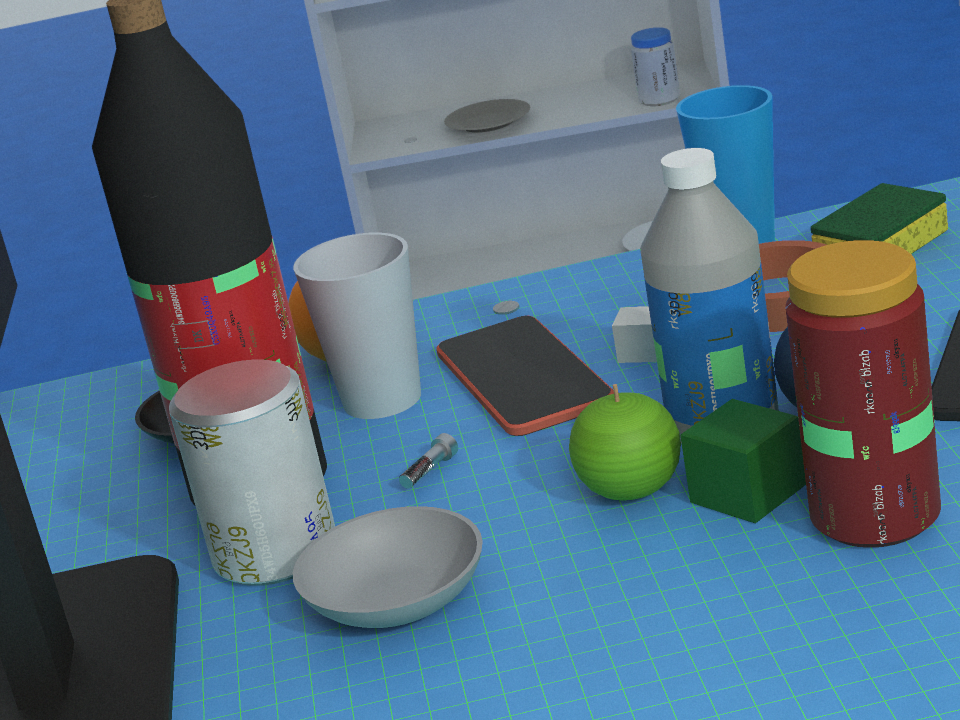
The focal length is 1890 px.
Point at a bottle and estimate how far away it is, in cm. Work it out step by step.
Location: (189, 213)
Edge pixels: (123, 260), (268, 225)
Apparent span = sqrt((268 - 123)^2 + (260 - 225)^2) = 149 px
Physical span ≈ 8.6 cm
Depth = focal length * physical span / apparent span = 1890 * 8.6 / 149 = 109.1 cm
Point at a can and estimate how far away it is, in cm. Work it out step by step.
Location: (251, 468)
Edge pixels: (226, 364), (280, 581)
Apparent span = sqrt((280 - 226)^2 + (581 - 364)^2) = 224 px
Physical span ≈ 12.6 cm
Depth = focal length * physical span / apparent span = 1890 * 12.6 / 224 = 106.3 cm
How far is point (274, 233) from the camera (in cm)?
363.1
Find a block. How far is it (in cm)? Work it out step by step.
Location: (634, 335)
Edge pixels: (628, 307), (637, 361)
Apparent span = sqrt((637 - 628)^2 + (361 - 307)^2) = 55 px
Physical span ≈ 3.7 cm
Depth = focal length * physical span / apparent span = 1890 * 3.7 / 55 = 127.1 cm
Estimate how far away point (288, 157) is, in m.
4.03
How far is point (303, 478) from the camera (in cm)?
104.9
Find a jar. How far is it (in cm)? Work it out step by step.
Location: (863, 392)
Edge pixels: (847, 241), (882, 546)
Apparent span = sqrt((882 - 847)^2 + (546 - 241)^2) = 307 px
Physical span ≈ 16.0 cm
Depth = focal length * physical span / apparent span = 1890 * 16.0 / 307 = 98.5 cm
